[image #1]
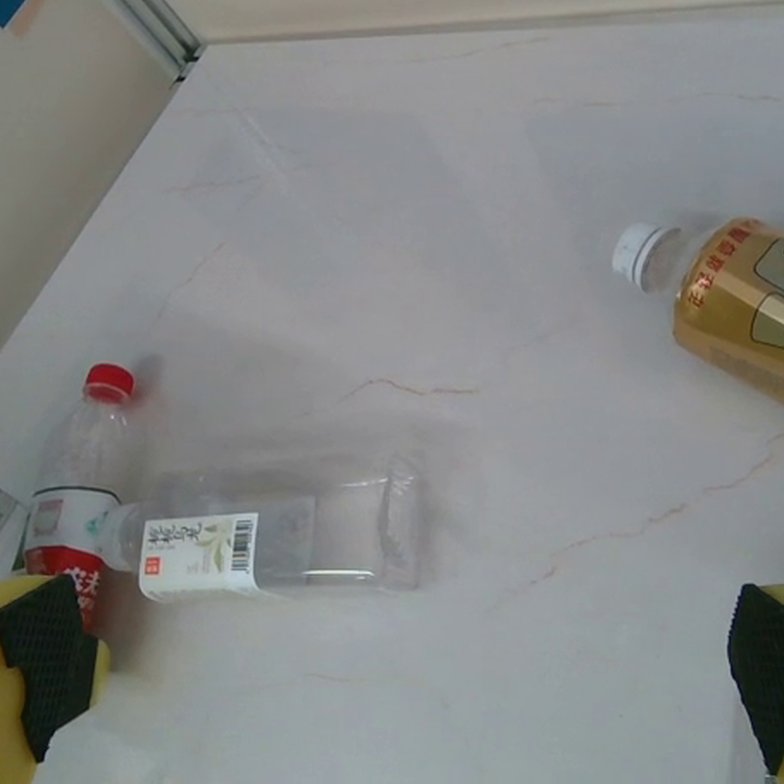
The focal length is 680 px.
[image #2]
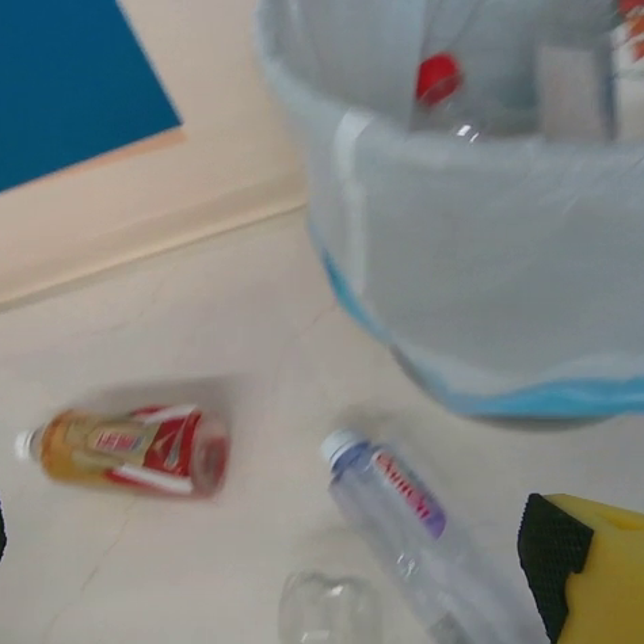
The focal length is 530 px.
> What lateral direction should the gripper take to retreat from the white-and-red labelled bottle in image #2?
right
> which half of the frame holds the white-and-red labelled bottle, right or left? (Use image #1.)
left
